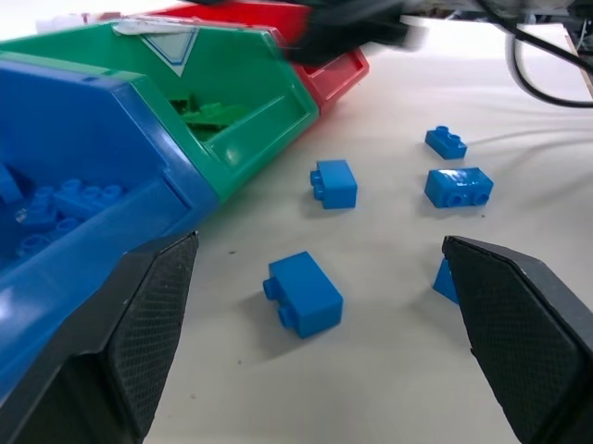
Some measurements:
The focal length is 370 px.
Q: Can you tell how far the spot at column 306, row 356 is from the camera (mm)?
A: The spot at column 306, row 356 has a depth from the camera of 142 millimeters.
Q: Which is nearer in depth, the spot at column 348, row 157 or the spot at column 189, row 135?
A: Of the spot at column 348, row 157 and the spot at column 189, row 135, the shallower in depth is the spot at column 189, row 135.
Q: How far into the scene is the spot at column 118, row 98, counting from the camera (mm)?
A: The distance from the camera to the spot at column 118, row 98 is 153 millimeters.
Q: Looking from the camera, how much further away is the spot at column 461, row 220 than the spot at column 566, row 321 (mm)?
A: Behind the spot at column 566, row 321, at a greater camera distance, sits the spot at column 461, row 220, by 147 millimeters.
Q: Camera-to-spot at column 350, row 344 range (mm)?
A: The camera depth at the spot at column 350, row 344 is 145 millimeters.
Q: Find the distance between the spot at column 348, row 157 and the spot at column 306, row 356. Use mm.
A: The real-world distance between the spot at column 348, row 157 and the spot at column 306, row 356 is approximately 163 millimeters.
